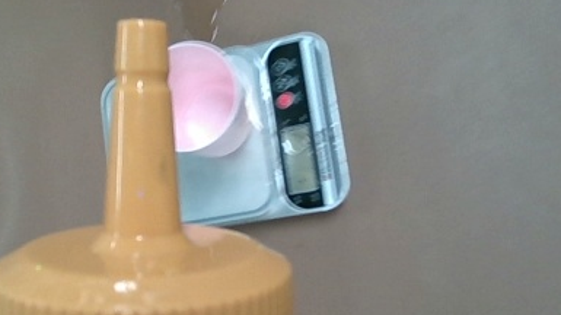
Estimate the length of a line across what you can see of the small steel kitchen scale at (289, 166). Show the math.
Physical span ~ 14.8 cm
Edges: (252, 45), (267, 219)
Apparent span = sqrt((267 - 252)**2 + (219 - 45)**2) = 175 px
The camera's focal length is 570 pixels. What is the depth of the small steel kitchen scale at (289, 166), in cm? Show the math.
Depth = focal length * physical span / apparent span = 570 * 14.8 / 175 = 48.2 cm
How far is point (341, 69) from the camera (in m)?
0.475
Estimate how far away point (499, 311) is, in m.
0.422
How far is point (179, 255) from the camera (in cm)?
9.6
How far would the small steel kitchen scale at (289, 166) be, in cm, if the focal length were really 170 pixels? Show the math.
Depth = focal length * physical span / apparent span = 170 * 14.8 / 175 = 14.4 cm
